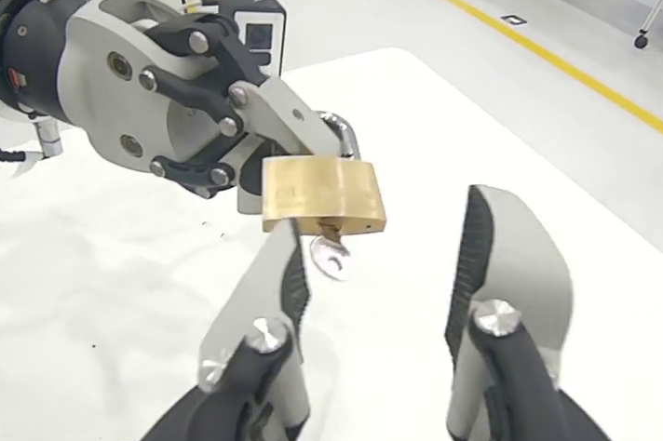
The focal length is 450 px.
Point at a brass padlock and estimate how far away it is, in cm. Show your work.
Pixel: (323, 193)
Edge pixels: (262, 198), (382, 198)
Size in pixels = 382 - 262 = 120 px
True size ~ 4.8 cm
Depth = focal length * true size / size in pixels = 450 * 4.8 / 120 = 18.0 cm
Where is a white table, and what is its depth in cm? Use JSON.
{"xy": [598, 274], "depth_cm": 38.7}
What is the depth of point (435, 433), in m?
0.29
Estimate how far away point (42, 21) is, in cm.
18.0
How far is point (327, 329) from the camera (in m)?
0.34
